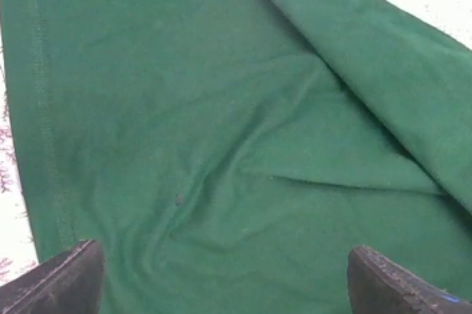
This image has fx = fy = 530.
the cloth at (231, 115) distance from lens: 0.31 m
